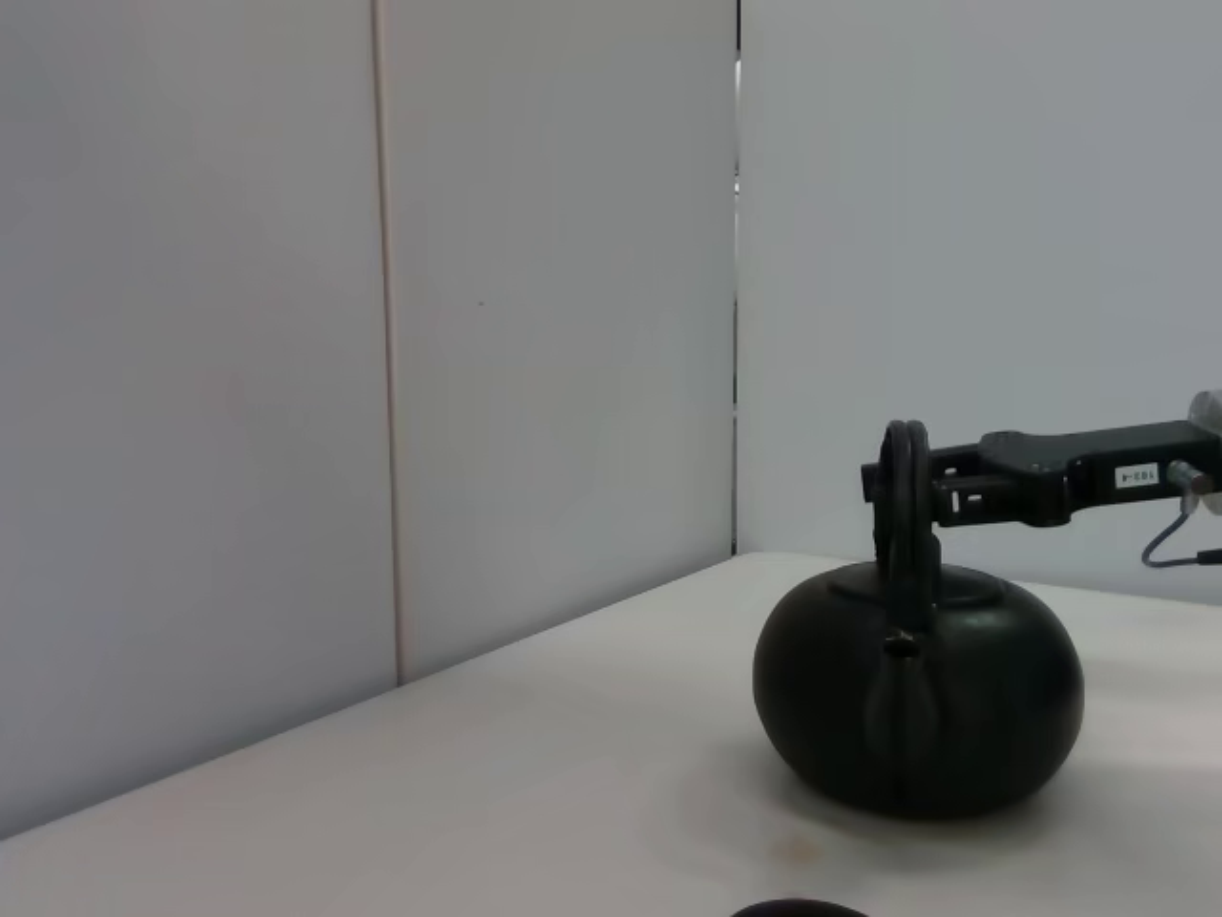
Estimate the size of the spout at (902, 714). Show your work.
Physical span ≈ 5.3 cm
Opposite edges: (902, 631), (902, 770)
Span in pixels = 770 - 631 = 139 px
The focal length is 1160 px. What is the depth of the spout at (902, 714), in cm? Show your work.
Distance = focal length · physical span / span in pixels = 1160 · 5.3 / 139 = 44.2 cm
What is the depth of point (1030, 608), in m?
0.468
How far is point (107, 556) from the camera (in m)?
0.507
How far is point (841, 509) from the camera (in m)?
0.958
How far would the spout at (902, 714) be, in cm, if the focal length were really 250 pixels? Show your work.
Distance = focal length · physical span / span in pixels = 250 · 5.3 / 139 = 9.5 cm
